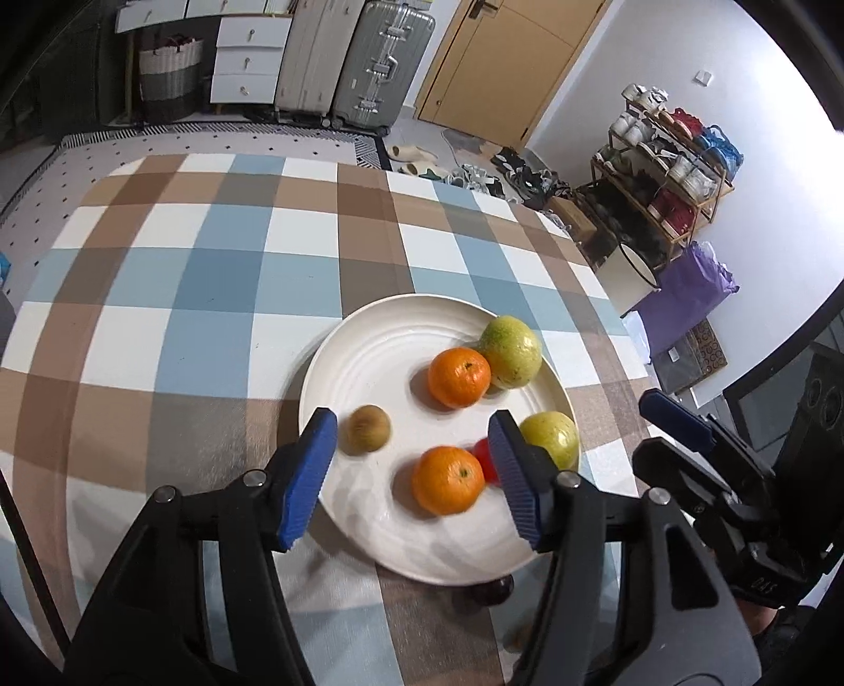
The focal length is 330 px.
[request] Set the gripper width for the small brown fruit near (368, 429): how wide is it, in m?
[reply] 0.024 meters
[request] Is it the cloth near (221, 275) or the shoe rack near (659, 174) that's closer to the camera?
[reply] the cloth
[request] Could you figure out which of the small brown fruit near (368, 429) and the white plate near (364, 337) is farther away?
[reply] the white plate
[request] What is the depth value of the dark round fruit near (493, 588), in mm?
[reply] 139 millimeters
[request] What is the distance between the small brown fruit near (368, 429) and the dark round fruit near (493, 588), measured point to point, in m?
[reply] 0.121 meters
